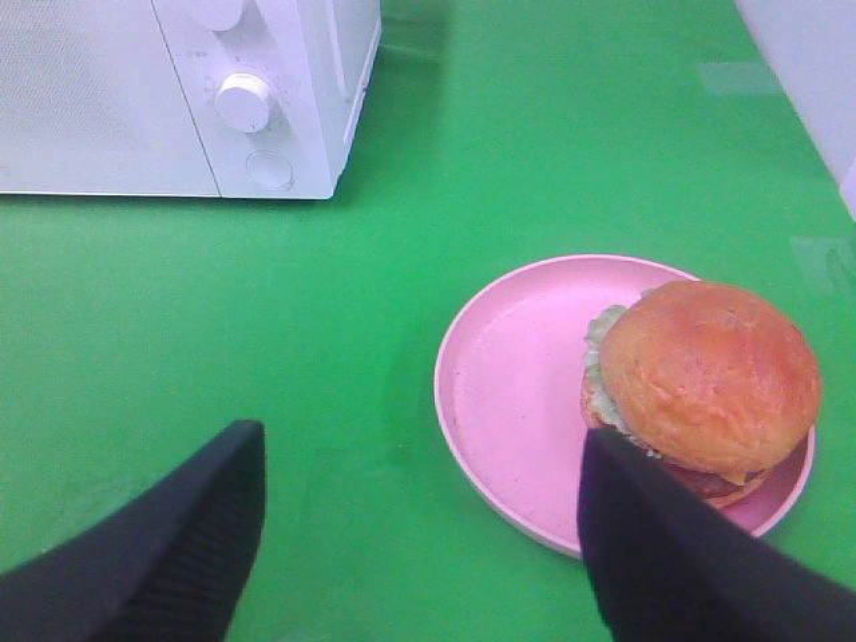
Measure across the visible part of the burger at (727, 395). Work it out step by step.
Real span ≈ 11.5 cm
Edges: (602, 314), (799, 442)
Span in the image = √((799 − 602)² + (442 − 314)²) = 235 px
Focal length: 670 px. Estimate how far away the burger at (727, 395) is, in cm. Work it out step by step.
Depth = focal length × real span / span in the image = 670 × 11.5 / 235 = 32.8 cm
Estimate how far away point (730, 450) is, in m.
0.30
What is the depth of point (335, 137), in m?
0.51
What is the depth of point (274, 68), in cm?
44.3
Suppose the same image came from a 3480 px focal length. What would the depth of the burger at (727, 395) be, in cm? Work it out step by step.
Depth = focal length × real span / span in the image = 3480 × 11.5 / 235 = 170.3 cm
